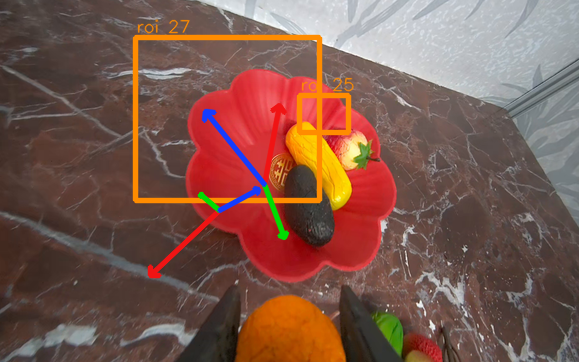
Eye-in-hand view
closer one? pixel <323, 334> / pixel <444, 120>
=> pixel <323, 334>
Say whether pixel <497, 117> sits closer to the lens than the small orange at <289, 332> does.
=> nope
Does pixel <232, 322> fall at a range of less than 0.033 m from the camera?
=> nope
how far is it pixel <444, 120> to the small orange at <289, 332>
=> 0.576 m
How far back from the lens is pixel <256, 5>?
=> 0.422 m
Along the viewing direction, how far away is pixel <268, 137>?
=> 0.303 m
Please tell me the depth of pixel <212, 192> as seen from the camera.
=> 0.210 m
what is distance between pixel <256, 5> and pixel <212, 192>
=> 0.401 m
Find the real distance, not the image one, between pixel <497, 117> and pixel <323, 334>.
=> 0.794 m
